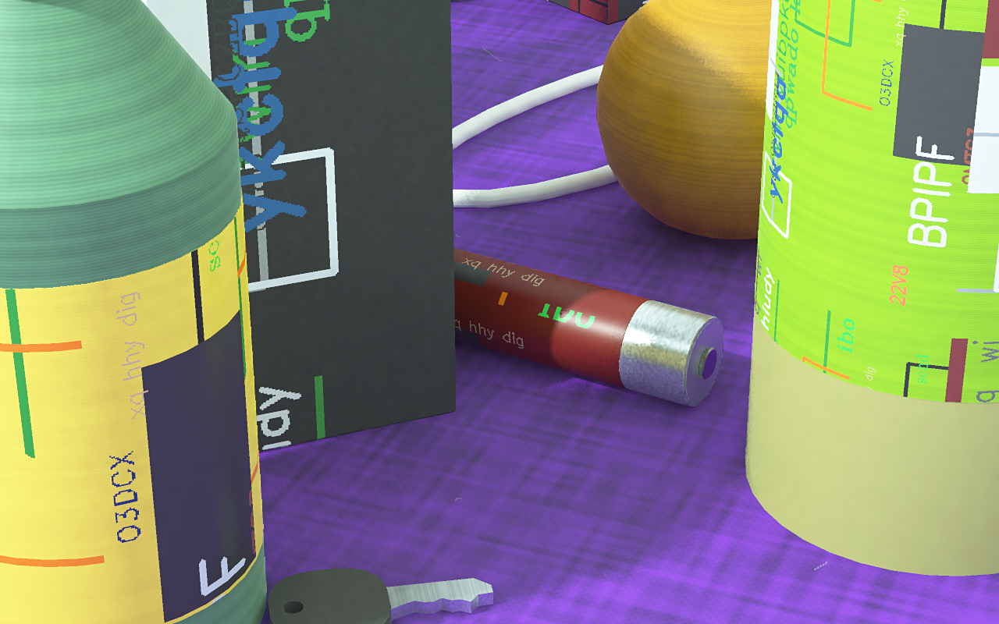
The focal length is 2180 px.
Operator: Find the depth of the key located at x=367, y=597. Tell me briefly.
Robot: About 422 millimetres from the camera.
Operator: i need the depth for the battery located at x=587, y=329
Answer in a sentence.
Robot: That's 492 millimetres.
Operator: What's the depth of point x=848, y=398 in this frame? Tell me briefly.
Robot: 424 millimetres or so.
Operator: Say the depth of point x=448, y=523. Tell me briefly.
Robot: Depth: 451 millimetres.
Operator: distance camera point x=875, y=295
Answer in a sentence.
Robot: It's 411 millimetres away.
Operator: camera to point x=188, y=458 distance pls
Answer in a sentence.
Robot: The depth is 384 millimetres.
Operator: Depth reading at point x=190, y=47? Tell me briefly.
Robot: Depth: 428 millimetres.
